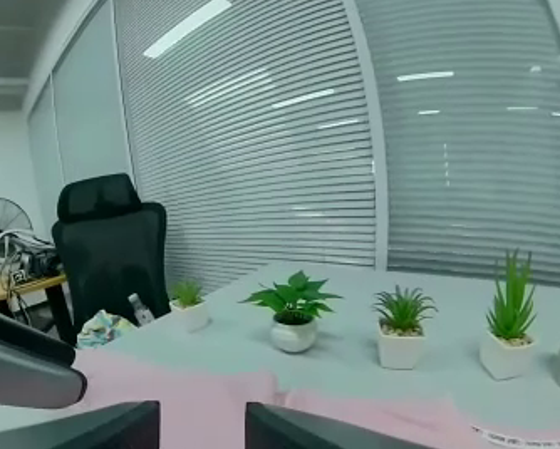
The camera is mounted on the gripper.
Find the distance between pixel column 292, row 101 and the camera. (in millimetres) 777 millimeters
I'd like the distance from the camera to pixel column 173, row 94. (in millimetres) 983 millimeters
Tell me if pixel column 252, row 91 is farther away than pixel column 20, row 89. no
dist pixel column 173, row 94 to pixel column 292, row 101? (in millimetres) 539 millimeters
